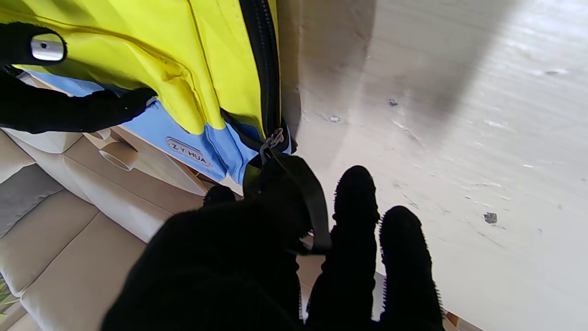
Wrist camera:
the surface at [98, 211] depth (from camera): 25 in
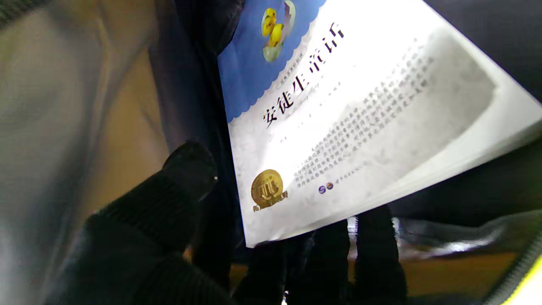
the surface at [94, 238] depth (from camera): 2 in
